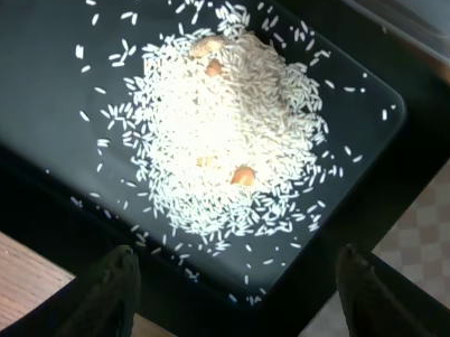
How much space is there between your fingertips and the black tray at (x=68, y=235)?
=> ~14.7 centimetres
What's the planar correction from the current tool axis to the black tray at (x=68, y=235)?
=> left 9.4 centimetres; down 7.0 centimetres
